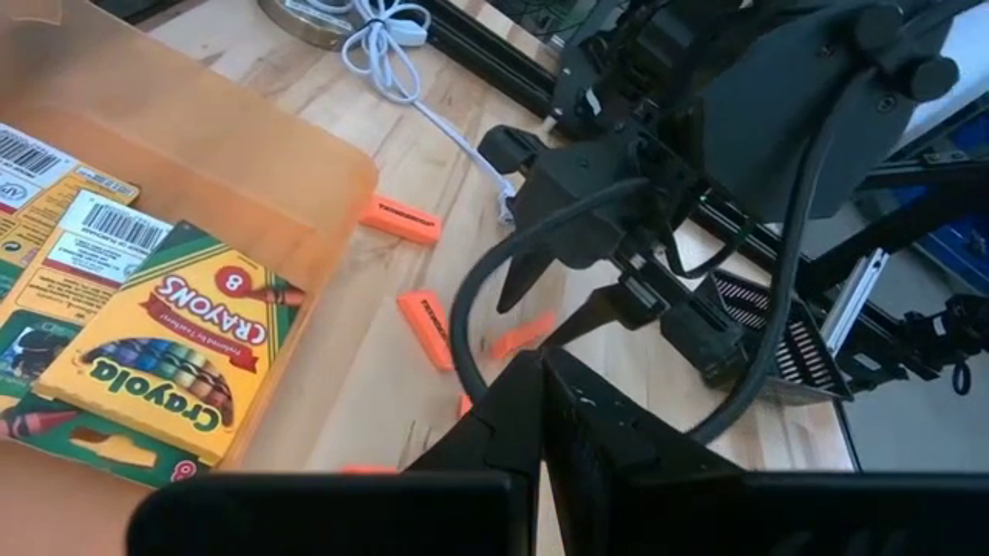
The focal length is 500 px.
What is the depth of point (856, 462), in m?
0.509
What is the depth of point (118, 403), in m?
0.192
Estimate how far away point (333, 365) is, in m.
0.277
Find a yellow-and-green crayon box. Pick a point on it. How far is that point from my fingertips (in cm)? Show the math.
Where the fingertips would meet: at (544, 370), depth ≈ 11.0 cm
Yellow-and-green crayon box: at (163, 365), depth ≈ 20.9 cm
Forward = object depth - fingertip depth = 20.9 - 11.0 = 9.9 cm
Right of the fingertips ≈ -15.1 cm
Down from the fingertips ≈ 1.6 cm
Distance = sqrt(forward^2 + right^2 + down^2) = sqrt(9.9^2 + (-15.1)^2 + 1.6^2) = 18.1 cm
